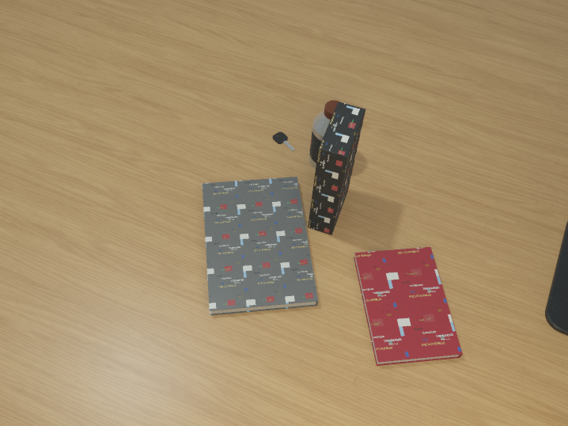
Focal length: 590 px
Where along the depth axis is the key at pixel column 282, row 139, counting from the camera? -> 1030 mm
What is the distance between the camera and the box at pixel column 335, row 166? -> 794 mm
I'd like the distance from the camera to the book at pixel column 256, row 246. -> 888 mm
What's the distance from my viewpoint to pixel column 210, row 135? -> 1032 mm
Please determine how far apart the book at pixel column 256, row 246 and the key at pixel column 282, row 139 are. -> 230 mm
